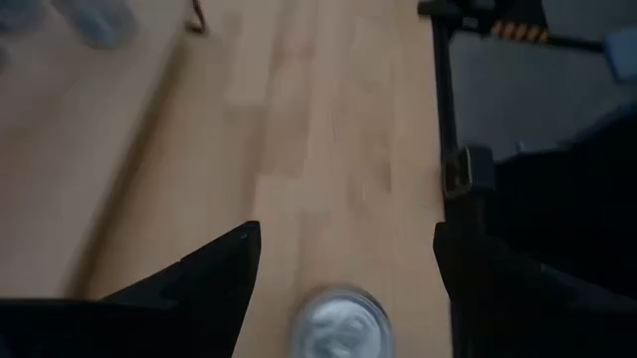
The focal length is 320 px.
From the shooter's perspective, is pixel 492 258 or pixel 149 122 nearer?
pixel 492 258

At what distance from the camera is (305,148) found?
0.35m

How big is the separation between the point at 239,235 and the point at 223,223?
23.4 cm

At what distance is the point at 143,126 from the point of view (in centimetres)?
29.9

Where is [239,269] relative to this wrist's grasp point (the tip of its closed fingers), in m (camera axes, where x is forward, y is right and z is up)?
(-0.024, -0.032, -0.004)

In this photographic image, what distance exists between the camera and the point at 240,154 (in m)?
0.34

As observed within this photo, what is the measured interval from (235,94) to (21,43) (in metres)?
0.20

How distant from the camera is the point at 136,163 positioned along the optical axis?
12.65 inches

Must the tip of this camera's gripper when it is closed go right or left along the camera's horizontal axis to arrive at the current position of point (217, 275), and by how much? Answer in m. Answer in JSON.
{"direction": "left", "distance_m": 0.033}

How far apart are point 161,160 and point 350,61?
0.25 metres

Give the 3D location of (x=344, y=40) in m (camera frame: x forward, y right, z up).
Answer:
(0.408, 0.031, 0.180)

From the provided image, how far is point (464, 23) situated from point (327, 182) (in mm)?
313

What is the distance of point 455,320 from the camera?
310 millimetres

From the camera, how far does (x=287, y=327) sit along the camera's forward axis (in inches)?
11.39

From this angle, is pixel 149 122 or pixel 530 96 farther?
pixel 530 96

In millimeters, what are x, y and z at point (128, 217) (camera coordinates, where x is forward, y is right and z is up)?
(304, -182, -33)

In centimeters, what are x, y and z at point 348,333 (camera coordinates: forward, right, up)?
(18.4, 1.6, -8.7)

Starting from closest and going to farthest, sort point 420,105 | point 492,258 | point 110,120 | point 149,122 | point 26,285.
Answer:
1. point 492,258
2. point 26,285
3. point 110,120
4. point 149,122
5. point 420,105

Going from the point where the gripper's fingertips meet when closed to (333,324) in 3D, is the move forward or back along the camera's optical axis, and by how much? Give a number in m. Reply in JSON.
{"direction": "forward", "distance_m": 0.076}

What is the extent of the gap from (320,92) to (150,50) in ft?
0.59

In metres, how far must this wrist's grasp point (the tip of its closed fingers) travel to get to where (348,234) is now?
0.22

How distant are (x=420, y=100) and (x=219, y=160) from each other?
0.24 metres

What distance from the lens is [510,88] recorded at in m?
1.31

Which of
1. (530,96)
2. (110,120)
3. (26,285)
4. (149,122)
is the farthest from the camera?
(530,96)

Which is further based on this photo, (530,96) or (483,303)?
(530,96)

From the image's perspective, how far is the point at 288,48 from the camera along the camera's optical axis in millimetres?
392

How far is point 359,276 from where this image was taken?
0.31 m
